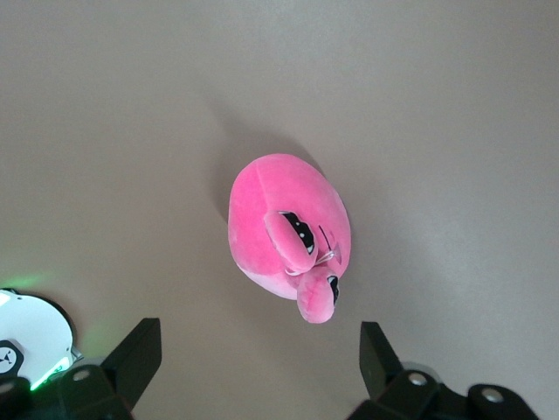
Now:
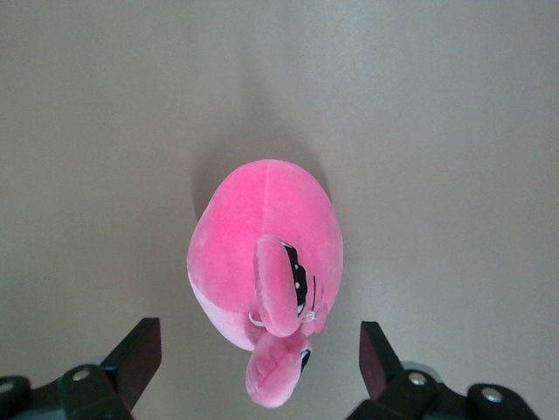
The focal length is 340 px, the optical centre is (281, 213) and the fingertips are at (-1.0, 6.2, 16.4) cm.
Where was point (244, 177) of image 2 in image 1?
[243, 180]
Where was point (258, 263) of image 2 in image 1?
[268, 232]
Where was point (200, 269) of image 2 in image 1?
[241, 256]
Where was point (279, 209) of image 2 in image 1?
[275, 191]
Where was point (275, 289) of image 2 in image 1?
[284, 242]
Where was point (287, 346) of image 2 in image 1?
[316, 278]
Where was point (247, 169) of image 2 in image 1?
[243, 173]
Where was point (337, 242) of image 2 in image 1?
[330, 195]
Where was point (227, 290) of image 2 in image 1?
[264, 261]
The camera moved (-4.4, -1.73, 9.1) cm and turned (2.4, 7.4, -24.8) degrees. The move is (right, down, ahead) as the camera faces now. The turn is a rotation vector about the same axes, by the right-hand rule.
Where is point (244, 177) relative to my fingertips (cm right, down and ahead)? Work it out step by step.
Match in image 1: (243, 180)
Lens distortion: small
Corrected for the turn = (243, 180) rotated by (-2.4, -7.4, 24.8) degrees = (214, 171)
Disparity in x = 214 - 244 = -30 px
Pixels from centre = 214 - 281 = -67 px
Depth = (focal length * move right - pixels from centre * move ahead) / disparity = (340 * (-4.4) - (-67) * 9.1) / (-30) = (-1496 - (-609.7)) / (-30) = -886.3 / (-30) = 29.5 cm
Right of the camera = (x - centre x) * depth / focal length = (244 - 281) * 29.5 / 340 = -3.2 cm
Down from the camera = (y - centre y) * depth / focal length = (177 - 213) * 29.5 / 340 = -3.1 cm
From the fingertips = (right, down, depth) - fingertips = (-3.2, -3.1, 29.5) - (-1.0, 6.2, 16.4) = (-2.2, -9.3, 13.1) cm
Would the fingertips close on that exact spot? no
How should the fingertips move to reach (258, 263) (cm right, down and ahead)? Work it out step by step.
Match in image 1: (268, 232)
Lens distortion: small
Corrected for the turn = (268, 232) rotated by (-2.4, -7.4, 24.8) degrees = (215, 229)
Disparity in x = 215 - 258 = -43 px
Pixels from centre = 215 - 281 = -66 px
Depth = (focal length * move right - pixels from centre * move ahead) / disparity = (340 * (-4.4) - (-66) * 9.1) / (-43) = (-1496 - (-600.6)) / (-43) = -895.4 / (-43) = 20.8 cm
Right of the camera = (x - centre x) * depth / focal length = (258 - 281) * 20.8 / 340 = -1.4 cm
Down from the camera = (y - centre y) * depth / focal length = (263 - 213) * 20.8 / 340 = 3.1 cm
From the fingertips = (right, down, depth) - fingertips = (-1.4, 3.1, 20.8) - (-1.0, 6.2, 16.4) = (-0.4, -3.1, 4.4) cm
Would the fingertips close on that exact spot? no
